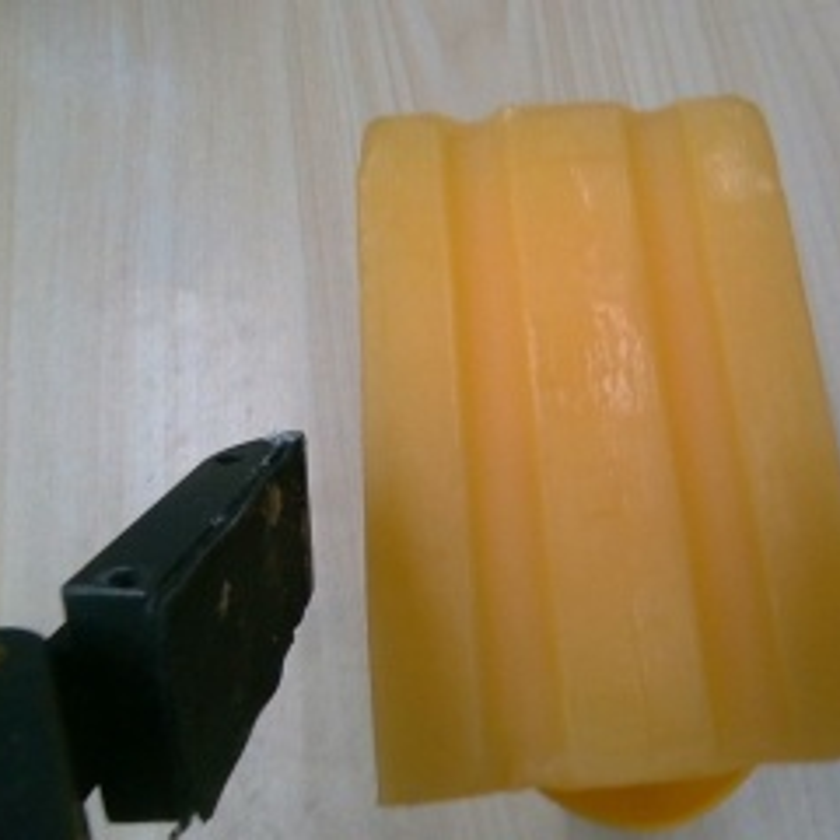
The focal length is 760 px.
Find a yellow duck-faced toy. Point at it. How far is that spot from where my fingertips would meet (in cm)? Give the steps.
Where the fingertips would meet: pixel (580, 463), depth ≈ 11.2 cm
Yellow duck-faced toy: pixel (603, 435), depth ≈ 11.3 cm
Ahead = object depth - fingertip depth = 11.3 - 11.2 = 0.1 cm
Right of the fingertips ≈ 0.4 cm
Down from the fingertips ≈ -0.4 cm
Straight-line distance = sqrt(ahead^2 + right^2 + down^2) = sqrt(0.1^2 + 0.4^2 + (-0.4)^2) = 0.6 cm
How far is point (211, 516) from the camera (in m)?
0.074
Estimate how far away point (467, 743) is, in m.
0.102
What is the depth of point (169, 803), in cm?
6.7
